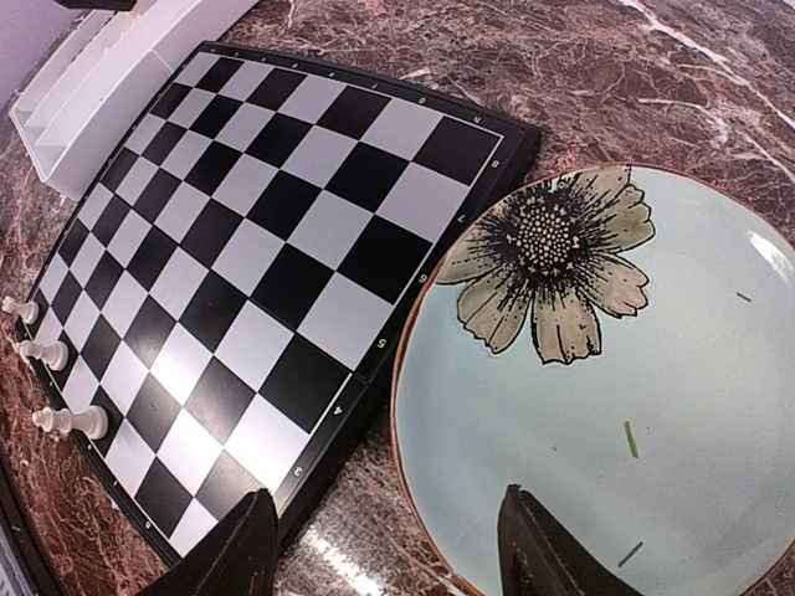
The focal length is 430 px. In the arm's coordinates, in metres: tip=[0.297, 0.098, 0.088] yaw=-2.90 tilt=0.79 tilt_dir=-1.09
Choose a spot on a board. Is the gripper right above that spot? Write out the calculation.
Board: pixel (239, 267)
Going straight down, the gripper lands at: (425, 485)
Error right in the picture ≈ -0.090 m
Error up in the picture ≈ 0.097 m
Picture right, in the arm's axes = (cos(yaw), sin(yaw)) = (cos(-2.90), sin(-2.90)) = (-0.971, -0.239)
Picture up, in the arm's axes = (-sin(yaw), cos(yaw)) = (0.239, -0.971)
Move = error right × picture right + error up × picture up = -0.090 × (-0.971, -0.239) + 0.097 × (0.239, -0.971) = (0.111, -0.073) m
Goal = tip + move = (0.297, 0.098) + (0.111, -0.073) = (0.408, 0.025) m
Distance to move = √(0.111² + (-0.073)²) = 0.133 m
Lined up (within 0.02 m)? 0.133 ≥ 0.02, so no
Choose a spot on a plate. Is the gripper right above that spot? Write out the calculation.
Plate: pixel (598, 350)
Going straight down, the gripper lands at: (425, 485)
Error right in the picture ≈ 0.071 m
Error up in the picture ≈ 0.049 m
Picture right, in the arm's axes = (cos(yaw), sin(yaw)) = (cos(-2.90), sin(-2.90)) = (-0.971, -0.239)
Picture up, in the arm's axes = (-sin(yaw), cos(yaw)) = (0.239, -0.971)
Move = error right × picture right + error up × picture up = 0.071 × (-0.971, -0.239) + 0.049 × (0.239, -0.971) = (-0.057, -0.065) m
Goal = tip + move = (0.297, 0.098) + (-0.057, -0.065) = (0.240, 0.033) m
Distance to move = √((-0.057)² + (-0.065)²) = 0.086 m
Lined up (within 0.02 m)? 0.086 ≥ 0.02, so no
